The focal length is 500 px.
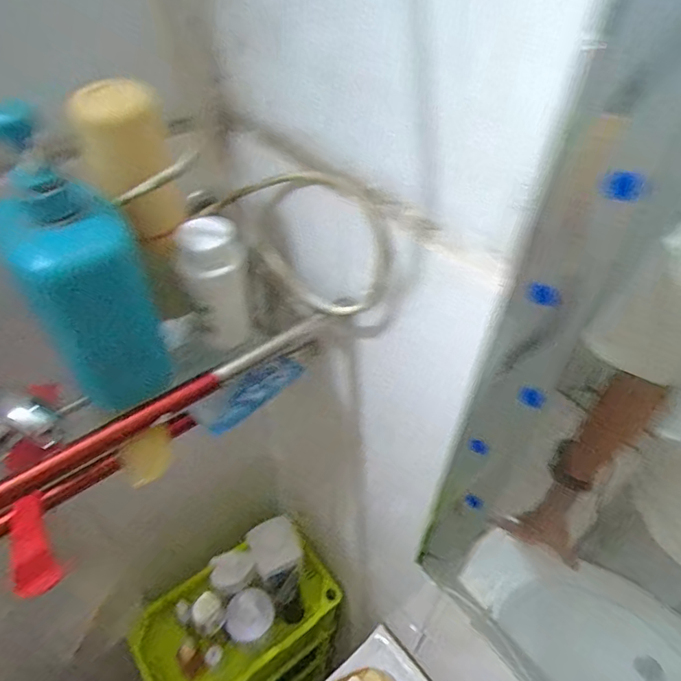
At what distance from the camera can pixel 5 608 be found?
624 millimetres

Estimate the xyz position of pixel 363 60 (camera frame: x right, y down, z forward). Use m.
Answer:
(0.016, -0.189, 0.338)

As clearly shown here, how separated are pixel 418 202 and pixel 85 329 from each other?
1.074 ft

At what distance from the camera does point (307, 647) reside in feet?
3.468

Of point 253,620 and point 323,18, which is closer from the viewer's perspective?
point 323,18

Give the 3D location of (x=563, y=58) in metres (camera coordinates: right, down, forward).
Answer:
(0.102, -0.129, 0.229)

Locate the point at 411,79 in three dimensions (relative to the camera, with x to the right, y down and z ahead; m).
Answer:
(0.045, -0.167, 0.320)

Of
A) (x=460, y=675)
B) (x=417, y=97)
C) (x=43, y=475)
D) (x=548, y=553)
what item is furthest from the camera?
(x=548, y=553)

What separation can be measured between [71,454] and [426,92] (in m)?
0.349

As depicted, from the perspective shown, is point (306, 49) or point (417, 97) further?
point (306, 49)

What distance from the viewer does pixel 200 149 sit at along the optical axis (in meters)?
0.500

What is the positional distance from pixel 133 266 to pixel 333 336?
7.62 inches

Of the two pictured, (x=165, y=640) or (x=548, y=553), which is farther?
(x=548, y=553)

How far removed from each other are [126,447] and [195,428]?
6.6 centimetres

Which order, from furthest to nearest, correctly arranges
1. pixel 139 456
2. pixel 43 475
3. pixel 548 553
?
pixel 548 553 → pixel 139 456 → pixel 43 475

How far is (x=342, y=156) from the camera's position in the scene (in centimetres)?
39.4

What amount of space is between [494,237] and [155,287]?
320mm

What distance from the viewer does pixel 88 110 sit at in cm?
34.7

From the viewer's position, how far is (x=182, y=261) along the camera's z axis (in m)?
0.410

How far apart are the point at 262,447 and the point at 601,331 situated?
567 millimetres

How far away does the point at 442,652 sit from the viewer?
31.27 inches

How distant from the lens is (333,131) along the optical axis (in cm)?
39.2

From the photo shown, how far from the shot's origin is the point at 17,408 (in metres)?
0.381
